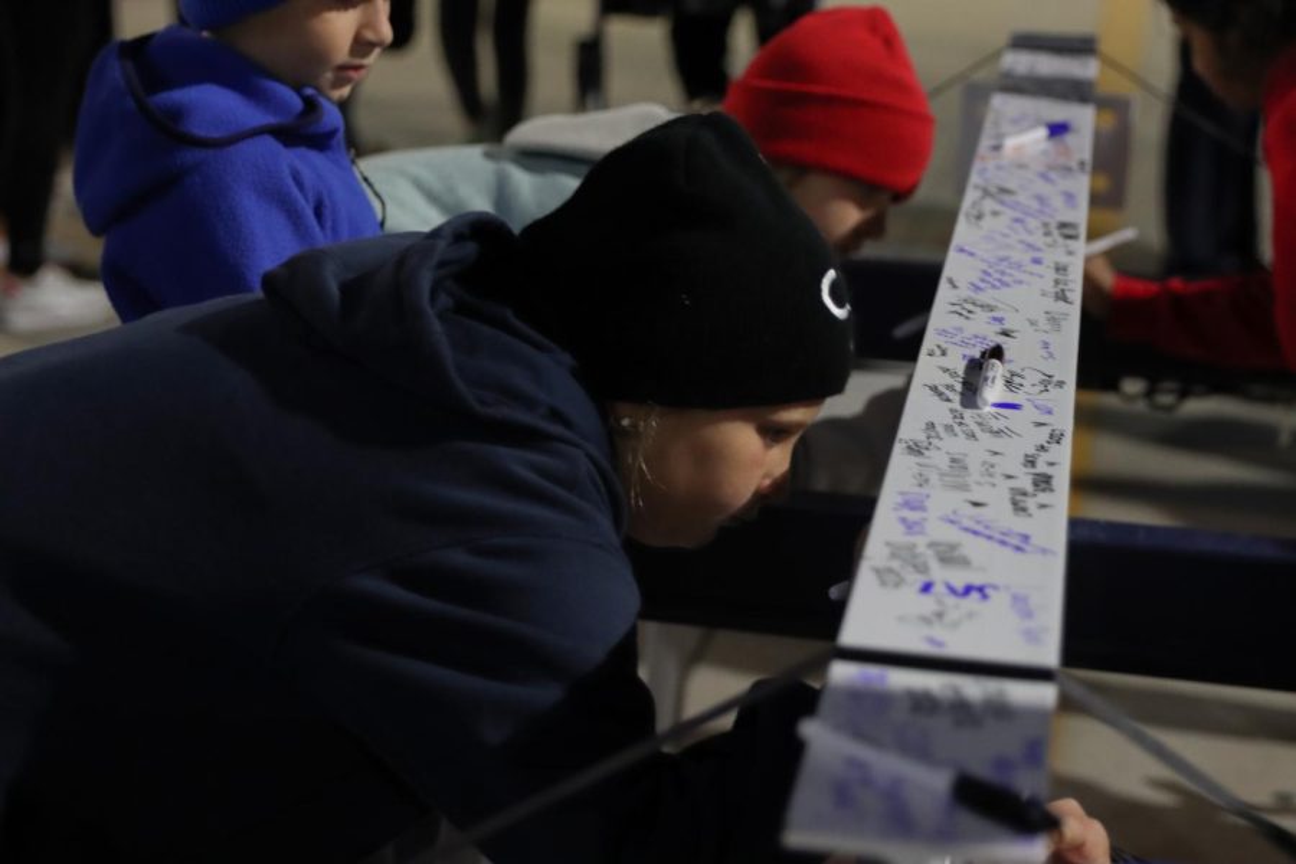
Length of the black marker at 941,781 (longest side) in feet? About 0.5 ft
Which is the far one, the black marker at 941,781 or the black knit beanie at 689,277? The black knit beanie
How distant is the black marker at 941,781 from the black knit beanie at 689,277 in feet? About 1.5 ft
Edge to edge, how wide is the black knit beanie at 689,277 in feet? About 0.7 ft
Depth to the hoodie hood at 445,329, please. Report lengths in feet. About 5.8 ft
please estimate depth for the blue hooded sweatshirt at 206,170
Report lengths in feet. About 8.1 ft
